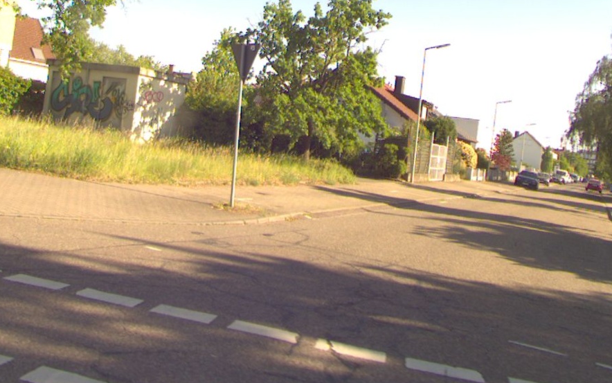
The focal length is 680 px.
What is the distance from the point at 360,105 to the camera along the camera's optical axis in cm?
2525

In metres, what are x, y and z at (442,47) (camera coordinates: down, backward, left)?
(-6.86, -33.78, -6.66)

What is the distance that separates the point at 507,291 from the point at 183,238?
421 centimetres

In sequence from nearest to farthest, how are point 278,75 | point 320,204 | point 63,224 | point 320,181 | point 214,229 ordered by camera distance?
1. point 63,224
2. point 214,229
3. point 320,204
4. point 320,181
5. point 278,75

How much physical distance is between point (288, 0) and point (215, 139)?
6.27 meters

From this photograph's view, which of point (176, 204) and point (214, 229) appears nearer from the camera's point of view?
point (214, 229)

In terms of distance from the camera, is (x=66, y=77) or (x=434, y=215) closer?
(x=434, y=215)

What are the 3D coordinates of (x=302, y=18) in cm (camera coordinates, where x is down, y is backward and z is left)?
(-599, -2421, 14)

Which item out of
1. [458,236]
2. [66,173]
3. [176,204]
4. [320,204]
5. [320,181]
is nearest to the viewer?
[176,204]

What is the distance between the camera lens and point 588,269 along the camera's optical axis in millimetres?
12306

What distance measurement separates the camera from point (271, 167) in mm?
20179

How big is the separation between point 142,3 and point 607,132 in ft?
161

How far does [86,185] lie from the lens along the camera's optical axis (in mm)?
12475

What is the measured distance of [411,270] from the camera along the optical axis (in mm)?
9265

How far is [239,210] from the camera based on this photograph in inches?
492

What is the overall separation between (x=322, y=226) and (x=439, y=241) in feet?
7.00

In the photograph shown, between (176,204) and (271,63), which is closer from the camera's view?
(176,204)

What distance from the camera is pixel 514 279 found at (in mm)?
9776

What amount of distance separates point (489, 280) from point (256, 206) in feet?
17.7

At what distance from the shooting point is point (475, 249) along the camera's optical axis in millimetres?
12382

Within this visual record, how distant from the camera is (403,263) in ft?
31.9

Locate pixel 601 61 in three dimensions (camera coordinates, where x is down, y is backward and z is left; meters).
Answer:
(-12.07, -66.94, -28.15)

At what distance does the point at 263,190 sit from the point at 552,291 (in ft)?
30.6
